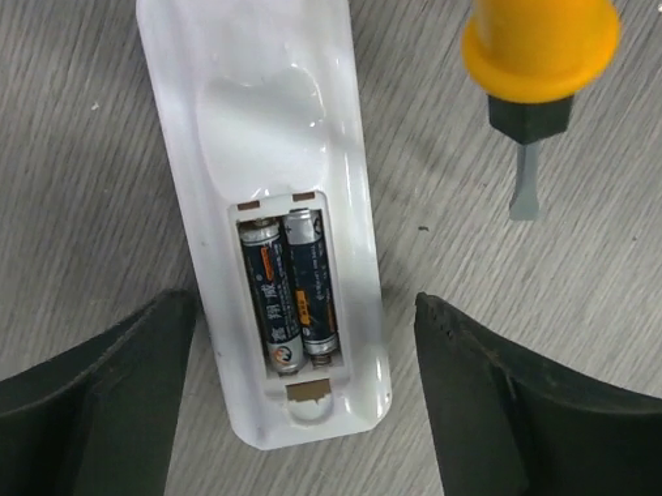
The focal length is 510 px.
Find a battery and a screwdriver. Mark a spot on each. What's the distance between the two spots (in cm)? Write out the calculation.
Battery: pixel (263, 248), depth ≈ 13.1 cm
Screwdriver: pixel (541, 33), depth ≈ 5.6 cm
Difference in the image plane ≈ 4.5 cm
Depth difference = 13.1 - 5.6 = 7.5 cm
Straight-line distance = sqrt(difference in the image plane^2 + depth difference^2) = sqrt(4.5^2 + 7.5^2) = 8.7 cm
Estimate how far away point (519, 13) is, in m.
0.06
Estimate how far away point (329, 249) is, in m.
0.14
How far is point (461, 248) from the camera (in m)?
0.16
